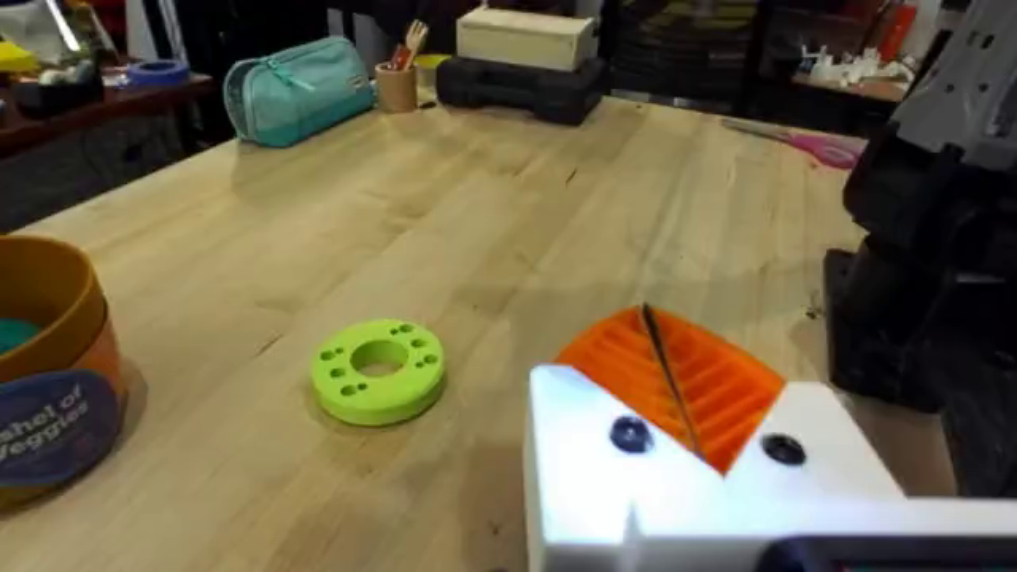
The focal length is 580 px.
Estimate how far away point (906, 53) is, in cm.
189.0
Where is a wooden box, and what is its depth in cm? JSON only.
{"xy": [528, 35], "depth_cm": 85.9}
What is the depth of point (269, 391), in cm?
39.0
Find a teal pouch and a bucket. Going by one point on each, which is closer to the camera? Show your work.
Teal pouch: pixel (297, 86), depth ≈ 73.1 cm
Bucket: pixel (48, 390), depth ≈ 28.8 cm
Compare the depths: 28.8 < 73.1
Closer: bucket
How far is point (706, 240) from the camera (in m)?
0.59
